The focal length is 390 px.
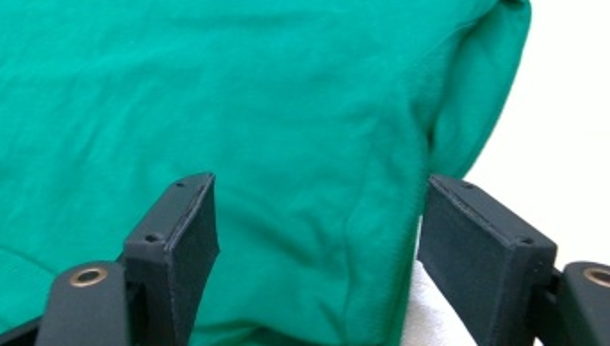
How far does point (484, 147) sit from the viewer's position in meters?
0.151

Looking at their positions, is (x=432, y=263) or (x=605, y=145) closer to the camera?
(x=432, y=263)

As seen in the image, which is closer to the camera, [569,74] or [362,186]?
[362,186]

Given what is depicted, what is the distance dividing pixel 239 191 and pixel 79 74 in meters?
0.109

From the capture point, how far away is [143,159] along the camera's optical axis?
0.522 ft

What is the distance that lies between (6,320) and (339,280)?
119 millimetres

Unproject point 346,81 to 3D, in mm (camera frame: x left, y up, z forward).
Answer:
(-18, 40, 169)

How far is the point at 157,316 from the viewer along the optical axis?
65mm

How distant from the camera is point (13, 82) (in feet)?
0.609

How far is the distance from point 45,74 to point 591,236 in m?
0.241

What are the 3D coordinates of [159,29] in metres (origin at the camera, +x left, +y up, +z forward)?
(0.075, 0.074, 0.194)

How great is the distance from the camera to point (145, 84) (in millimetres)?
178

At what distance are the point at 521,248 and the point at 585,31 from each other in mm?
155

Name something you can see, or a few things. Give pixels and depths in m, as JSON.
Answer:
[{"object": "green cloth", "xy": [218, 77], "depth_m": 0.176}]

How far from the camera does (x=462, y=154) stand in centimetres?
15.0

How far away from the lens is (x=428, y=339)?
12.1 centimetres

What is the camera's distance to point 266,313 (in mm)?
124
